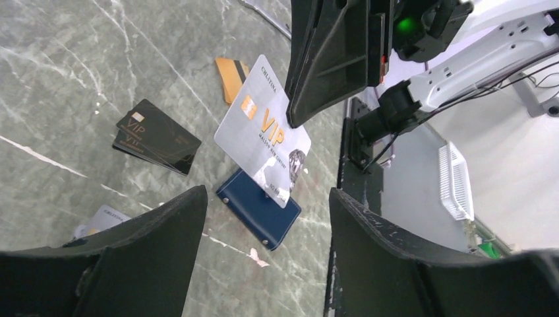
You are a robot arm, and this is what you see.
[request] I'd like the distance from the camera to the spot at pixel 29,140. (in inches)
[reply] It's 10.1 in away.
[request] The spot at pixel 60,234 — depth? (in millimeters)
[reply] Depth: 244 mm.
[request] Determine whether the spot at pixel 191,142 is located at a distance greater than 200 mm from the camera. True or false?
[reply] True.
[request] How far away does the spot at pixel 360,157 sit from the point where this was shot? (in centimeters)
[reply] Estimated at 58.1 cm.
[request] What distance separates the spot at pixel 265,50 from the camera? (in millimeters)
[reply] It's roughly 547 mm from the lens.
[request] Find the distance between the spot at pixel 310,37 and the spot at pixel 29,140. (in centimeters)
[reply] It's about 26.6 cm.
